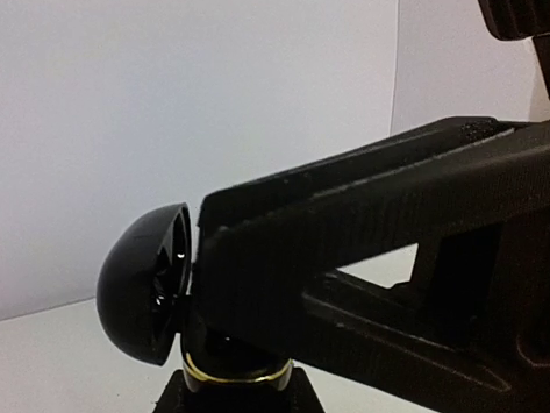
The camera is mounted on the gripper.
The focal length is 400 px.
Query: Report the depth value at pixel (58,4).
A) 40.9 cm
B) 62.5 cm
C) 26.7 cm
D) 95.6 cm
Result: A) 40.9 cm
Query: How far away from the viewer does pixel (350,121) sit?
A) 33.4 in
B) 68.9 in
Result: A) 33.4 in
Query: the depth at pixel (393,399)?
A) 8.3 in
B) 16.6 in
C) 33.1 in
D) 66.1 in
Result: B) 16.6 in
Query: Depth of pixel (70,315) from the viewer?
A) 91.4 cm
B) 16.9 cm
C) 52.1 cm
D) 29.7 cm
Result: C) 52.1 cm
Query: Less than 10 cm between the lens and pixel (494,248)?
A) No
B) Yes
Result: B) Yes
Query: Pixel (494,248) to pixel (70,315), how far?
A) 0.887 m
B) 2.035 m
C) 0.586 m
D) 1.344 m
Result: C) 0.586 m
